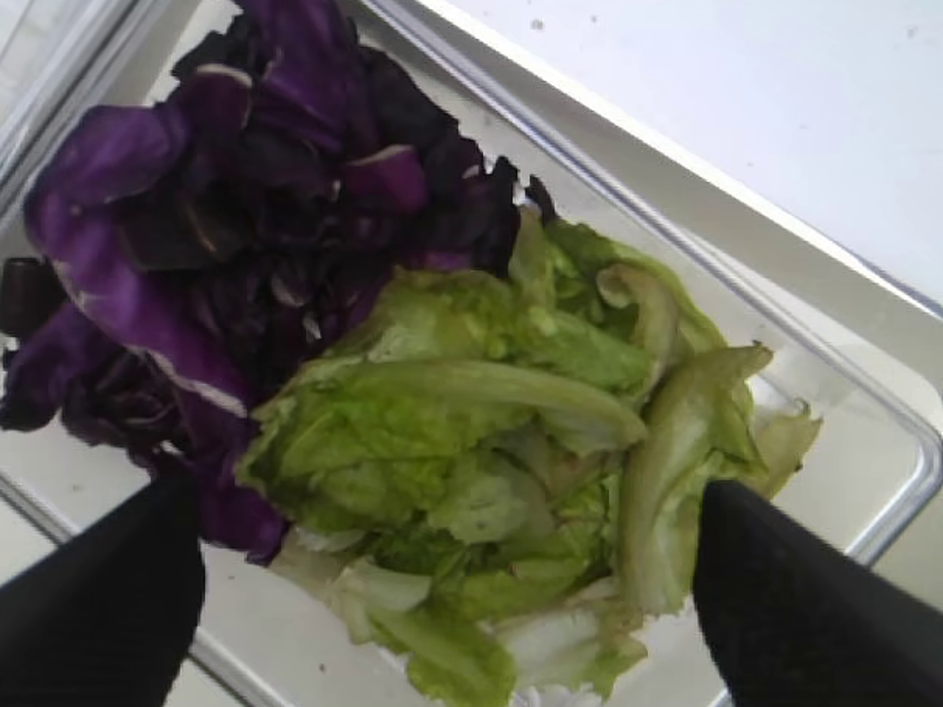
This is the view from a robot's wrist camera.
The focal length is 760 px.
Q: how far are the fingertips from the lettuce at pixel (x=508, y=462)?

6 centimeters away.

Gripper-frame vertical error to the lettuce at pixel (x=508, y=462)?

Go 2 centimeters down.

